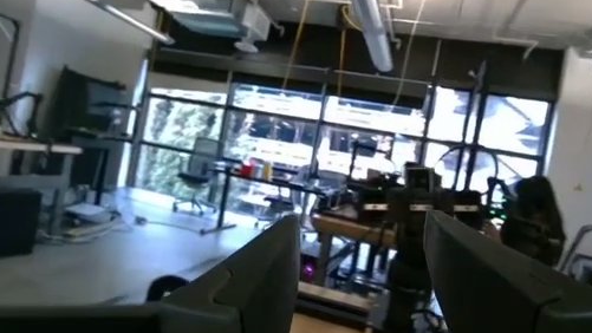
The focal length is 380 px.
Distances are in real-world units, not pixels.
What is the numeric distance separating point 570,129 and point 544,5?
1390 millimetres

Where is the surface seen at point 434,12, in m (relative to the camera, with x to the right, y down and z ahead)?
(1.504, -1.680, 4.026)

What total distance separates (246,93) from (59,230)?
269.6cm

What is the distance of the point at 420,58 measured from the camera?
4.663 metres

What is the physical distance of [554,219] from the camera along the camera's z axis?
6.474ft

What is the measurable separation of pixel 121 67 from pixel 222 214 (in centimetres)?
222.9

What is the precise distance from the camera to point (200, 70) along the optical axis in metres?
5.445

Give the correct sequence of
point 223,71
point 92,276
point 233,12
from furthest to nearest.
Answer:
point 223,71 → point 233,12 → point 92,276

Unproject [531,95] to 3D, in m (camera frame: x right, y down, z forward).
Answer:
(2.765, -0.843, 4.268)

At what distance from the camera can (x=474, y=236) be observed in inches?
3.35

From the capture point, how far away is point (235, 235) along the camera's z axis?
4.993 meters

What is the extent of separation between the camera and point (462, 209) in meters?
0.577

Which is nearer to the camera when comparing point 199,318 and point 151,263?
point 199,318

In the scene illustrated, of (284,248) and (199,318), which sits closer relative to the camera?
(199,318)

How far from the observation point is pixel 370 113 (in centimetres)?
482.3

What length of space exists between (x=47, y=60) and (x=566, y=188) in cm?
564.2

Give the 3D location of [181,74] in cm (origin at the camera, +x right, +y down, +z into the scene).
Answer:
(-160.7, -129.6, 551.3)

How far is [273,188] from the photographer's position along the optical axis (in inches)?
195.69

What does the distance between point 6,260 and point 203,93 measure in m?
3.061

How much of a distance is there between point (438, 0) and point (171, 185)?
4126 mm

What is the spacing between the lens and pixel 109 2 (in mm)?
4312

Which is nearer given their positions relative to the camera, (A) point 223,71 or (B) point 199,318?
(B) point 199,318

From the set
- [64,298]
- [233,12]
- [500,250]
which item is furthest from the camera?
[233,12]
